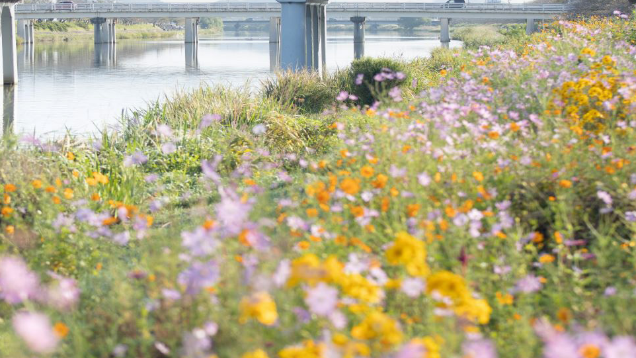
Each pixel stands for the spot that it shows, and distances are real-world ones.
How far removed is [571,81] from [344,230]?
16.9 ft

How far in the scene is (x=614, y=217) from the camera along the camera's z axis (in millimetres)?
8992

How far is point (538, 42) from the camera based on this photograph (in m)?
27.0

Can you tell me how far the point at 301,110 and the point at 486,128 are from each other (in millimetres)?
14966

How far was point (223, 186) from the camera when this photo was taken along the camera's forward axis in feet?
27.8

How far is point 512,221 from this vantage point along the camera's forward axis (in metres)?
7.40

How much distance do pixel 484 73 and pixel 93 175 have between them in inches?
292

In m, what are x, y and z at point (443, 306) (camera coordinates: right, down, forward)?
(0.62, 0.64, 5.62)

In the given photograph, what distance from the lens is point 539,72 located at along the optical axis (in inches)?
597

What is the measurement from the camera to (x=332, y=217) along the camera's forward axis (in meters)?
7.58

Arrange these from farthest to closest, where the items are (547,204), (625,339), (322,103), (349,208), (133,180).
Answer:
1. (322,103)
2. (133,180)
3. (547,204)
4. (349,208)
5. (625,339)

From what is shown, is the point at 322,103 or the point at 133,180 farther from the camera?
the point at 322,103

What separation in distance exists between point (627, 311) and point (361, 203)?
2.07m

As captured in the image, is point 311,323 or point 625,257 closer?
point 311,323

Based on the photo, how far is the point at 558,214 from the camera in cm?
828

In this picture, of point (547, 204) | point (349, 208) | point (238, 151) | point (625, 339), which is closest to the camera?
point (625, 339)

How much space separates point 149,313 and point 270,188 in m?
5.70

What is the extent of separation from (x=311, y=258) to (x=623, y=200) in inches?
181

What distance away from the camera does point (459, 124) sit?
10.3 m

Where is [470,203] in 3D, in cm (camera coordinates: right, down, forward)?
(103, 16, 764)

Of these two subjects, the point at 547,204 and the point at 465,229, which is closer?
the point at 465,229

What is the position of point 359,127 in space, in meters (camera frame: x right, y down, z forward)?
(0.48, -0.62, 13.04)

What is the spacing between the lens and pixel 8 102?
131 feet
